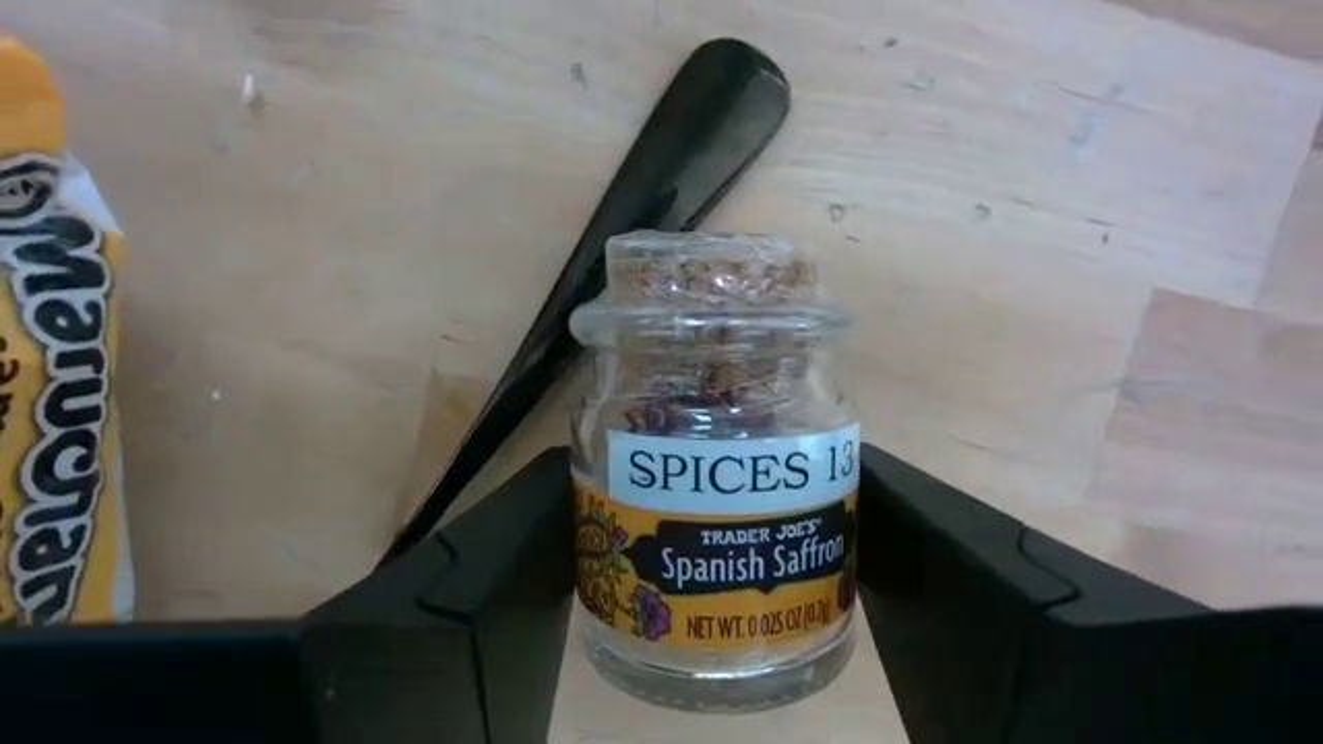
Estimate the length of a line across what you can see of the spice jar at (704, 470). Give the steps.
Real span ≈ 3.5 cm
Endpoints: (575, 472), (856, 468)
Span in the image = sqrt((856 - 575)^2 + (472 - 468)^2) = 281 px
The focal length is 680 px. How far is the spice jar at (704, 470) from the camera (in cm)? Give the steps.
Depth = focal length * real span / span in the image = 680 * 3.5 / 281 = 8.5 cm
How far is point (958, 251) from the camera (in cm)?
11.7
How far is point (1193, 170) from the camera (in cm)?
11.7
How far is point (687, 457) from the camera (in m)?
0.077
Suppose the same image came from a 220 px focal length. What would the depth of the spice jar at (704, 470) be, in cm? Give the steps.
Depth = focal length * real span / span in the image = 220 * 3.5 / 281 = 2.7 cm
